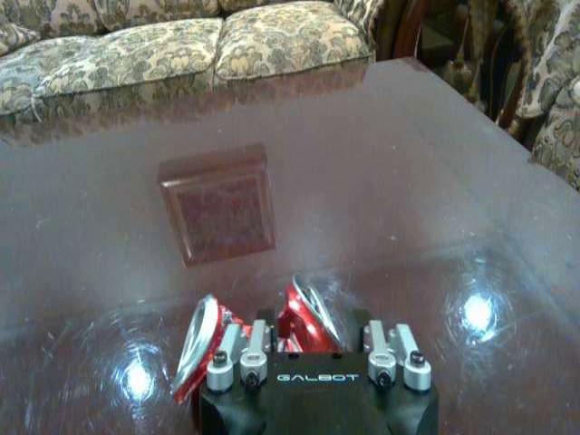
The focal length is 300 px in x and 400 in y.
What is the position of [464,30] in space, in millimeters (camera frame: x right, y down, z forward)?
(565, -475, 961)

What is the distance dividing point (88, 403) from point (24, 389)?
0.208ft

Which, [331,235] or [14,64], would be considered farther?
[14,64]

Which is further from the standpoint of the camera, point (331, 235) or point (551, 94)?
point (551, 94)

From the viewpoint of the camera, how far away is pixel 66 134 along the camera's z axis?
1.888 feet

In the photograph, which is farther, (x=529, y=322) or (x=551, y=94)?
(x=551, y=94)

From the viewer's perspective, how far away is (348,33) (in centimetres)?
99.1

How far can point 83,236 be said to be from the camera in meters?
0.37

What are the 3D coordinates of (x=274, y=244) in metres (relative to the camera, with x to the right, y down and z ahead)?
(-0.021, 0.018, 0.327)

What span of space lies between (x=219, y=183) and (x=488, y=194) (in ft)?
1.12

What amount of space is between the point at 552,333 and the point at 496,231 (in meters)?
0.10

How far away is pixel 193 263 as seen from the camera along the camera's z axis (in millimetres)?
320

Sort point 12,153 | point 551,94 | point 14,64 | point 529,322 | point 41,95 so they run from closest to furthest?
point 529,322
point 12,153
point 551,94
point 41,95
point 14,64

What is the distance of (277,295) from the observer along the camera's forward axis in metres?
0.28

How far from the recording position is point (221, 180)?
420mm

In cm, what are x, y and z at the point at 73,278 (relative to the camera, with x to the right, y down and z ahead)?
(-24.1, 4.6, 32.1)

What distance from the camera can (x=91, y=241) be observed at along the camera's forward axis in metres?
0.36

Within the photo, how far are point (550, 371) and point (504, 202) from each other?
0.538 feet

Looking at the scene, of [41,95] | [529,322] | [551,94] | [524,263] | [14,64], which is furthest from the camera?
[14,64]

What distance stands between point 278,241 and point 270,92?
361mm

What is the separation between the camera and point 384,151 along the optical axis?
0.43 m

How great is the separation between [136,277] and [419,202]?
32.5 cm

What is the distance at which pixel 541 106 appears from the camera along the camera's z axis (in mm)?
732
